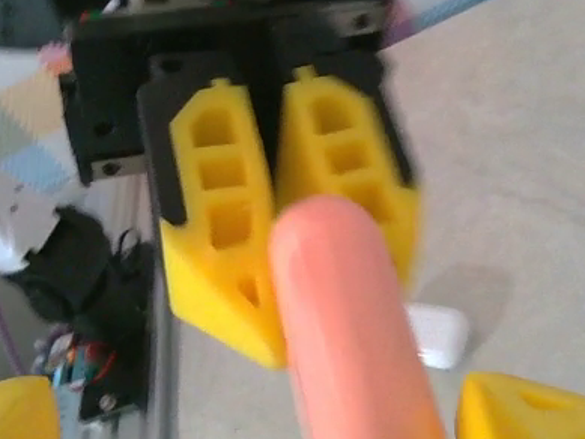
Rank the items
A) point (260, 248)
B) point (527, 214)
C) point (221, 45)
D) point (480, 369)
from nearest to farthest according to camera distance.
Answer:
point (260, 248), point (221, 45), point (480, 369), point (527, 214)

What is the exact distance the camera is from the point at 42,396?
0.09 meters

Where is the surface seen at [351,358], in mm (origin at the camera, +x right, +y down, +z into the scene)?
(9, 23, 100)

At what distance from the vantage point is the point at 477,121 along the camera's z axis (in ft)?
1.85

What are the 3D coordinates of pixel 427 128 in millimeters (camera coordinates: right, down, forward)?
(132, -90, 587)

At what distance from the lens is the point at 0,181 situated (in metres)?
0.45

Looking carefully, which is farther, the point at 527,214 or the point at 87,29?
the point at 527,214

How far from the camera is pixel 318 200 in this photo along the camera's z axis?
0.365 ft

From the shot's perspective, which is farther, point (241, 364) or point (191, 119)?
point (241, 364)

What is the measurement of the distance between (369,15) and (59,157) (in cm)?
73.0

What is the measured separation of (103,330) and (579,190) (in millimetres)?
421

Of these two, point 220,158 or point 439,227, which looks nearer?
point 220,158

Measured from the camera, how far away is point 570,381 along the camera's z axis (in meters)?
0.39

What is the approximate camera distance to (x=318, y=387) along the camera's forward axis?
10.3cm

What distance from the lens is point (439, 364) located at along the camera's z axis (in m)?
0.42

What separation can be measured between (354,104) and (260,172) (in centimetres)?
3.1

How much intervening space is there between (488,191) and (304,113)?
1.305ft

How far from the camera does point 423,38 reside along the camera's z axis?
2.249 ft

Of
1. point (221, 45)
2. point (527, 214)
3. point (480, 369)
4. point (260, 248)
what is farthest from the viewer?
point (527, 214)

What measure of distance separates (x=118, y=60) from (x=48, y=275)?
37.6 centimetres

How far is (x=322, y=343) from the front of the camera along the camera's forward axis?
0.10 meters

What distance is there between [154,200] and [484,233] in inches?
15.59

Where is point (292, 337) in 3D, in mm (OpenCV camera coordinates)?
(0, 21, 108)
